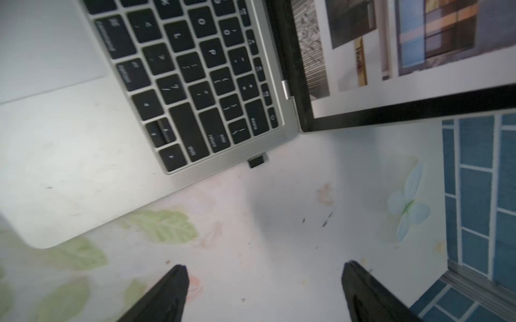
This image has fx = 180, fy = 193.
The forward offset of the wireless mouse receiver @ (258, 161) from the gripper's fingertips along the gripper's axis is 3.7 in.
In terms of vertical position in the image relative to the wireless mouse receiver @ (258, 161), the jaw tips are further down.
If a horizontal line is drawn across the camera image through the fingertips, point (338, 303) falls below it.
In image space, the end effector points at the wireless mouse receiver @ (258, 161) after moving up.
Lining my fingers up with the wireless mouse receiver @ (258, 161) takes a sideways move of 0.1 in left.
